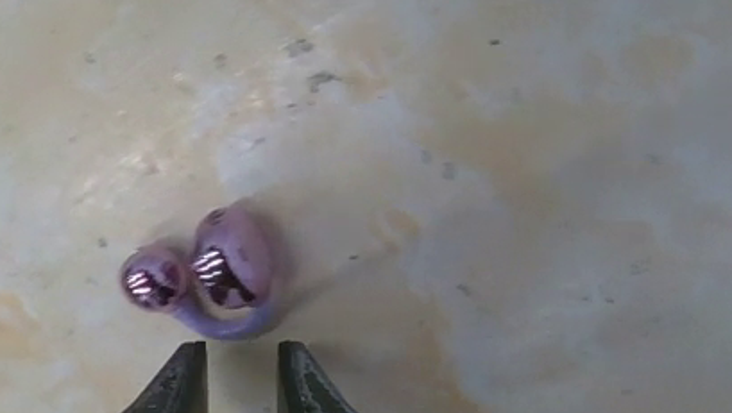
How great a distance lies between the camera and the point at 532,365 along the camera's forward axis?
0.15 metres

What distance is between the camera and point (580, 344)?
5.77 inches

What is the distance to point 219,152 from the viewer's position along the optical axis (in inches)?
5.74

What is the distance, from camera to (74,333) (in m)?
0.15

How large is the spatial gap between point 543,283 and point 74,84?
0.10 meters

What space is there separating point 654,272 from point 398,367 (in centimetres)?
4.9

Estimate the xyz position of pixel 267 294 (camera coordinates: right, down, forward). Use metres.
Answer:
(-0.019, 0.017, 0.148)

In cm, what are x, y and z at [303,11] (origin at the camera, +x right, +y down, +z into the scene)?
(-1.2, -3.5, 14.0)

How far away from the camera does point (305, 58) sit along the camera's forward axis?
0.465 ft

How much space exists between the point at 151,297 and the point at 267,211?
0.092 ft

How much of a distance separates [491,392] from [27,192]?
100 mm

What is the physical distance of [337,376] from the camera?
0.496 ft

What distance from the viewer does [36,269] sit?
0.15m

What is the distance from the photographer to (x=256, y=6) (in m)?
0.14

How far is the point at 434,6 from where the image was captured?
13.9cm

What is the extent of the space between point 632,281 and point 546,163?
26 mm

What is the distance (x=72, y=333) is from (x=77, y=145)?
0.04m

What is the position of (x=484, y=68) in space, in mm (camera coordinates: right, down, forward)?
(20, -24, 140)
